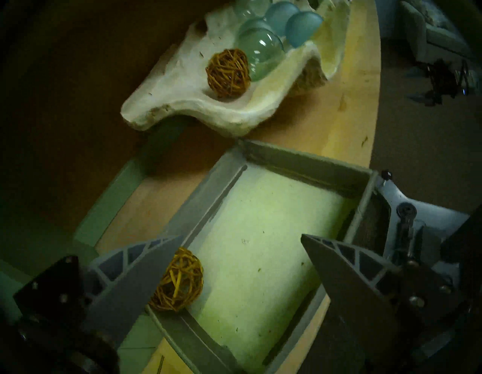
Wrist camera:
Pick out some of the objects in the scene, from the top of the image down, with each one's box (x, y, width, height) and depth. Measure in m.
glass ball: [265, 1, 35, 37]; 0.384 m
glass ball: [286, 11, 37, 37]; 0.316 m
glass ball: [237, 17, 37, 18]; 0.365 m
glass ball: [235, 28, 50, 54]; 0.320 m
brown wicker ball: [206, 49, 45, 49]; 0.275 m
brown wicker ball: [149, 247, 54, 65]; 0.194 m

